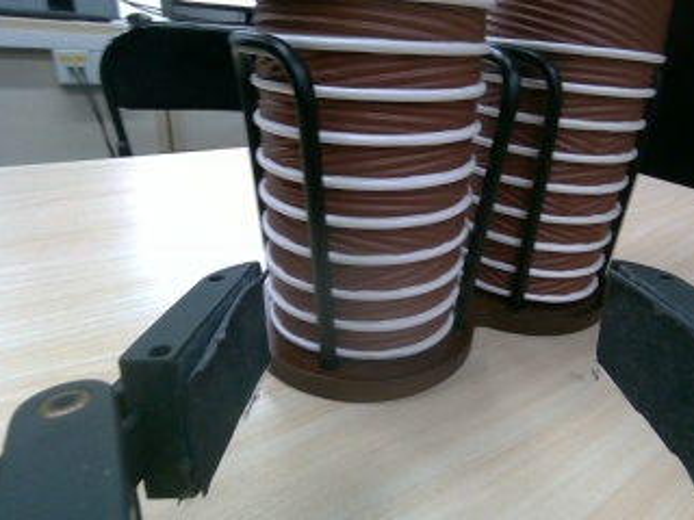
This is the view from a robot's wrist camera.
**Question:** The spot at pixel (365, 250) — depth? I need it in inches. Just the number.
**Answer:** 6.7

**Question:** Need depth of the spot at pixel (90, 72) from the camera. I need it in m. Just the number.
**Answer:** 1.312

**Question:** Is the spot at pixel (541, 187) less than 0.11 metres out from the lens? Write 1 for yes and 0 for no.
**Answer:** 0

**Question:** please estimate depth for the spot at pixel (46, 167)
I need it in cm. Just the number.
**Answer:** 45.4

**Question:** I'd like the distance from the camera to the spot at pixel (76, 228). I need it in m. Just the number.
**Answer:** 0.335

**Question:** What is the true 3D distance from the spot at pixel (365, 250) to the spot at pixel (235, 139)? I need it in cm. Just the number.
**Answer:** 151.0

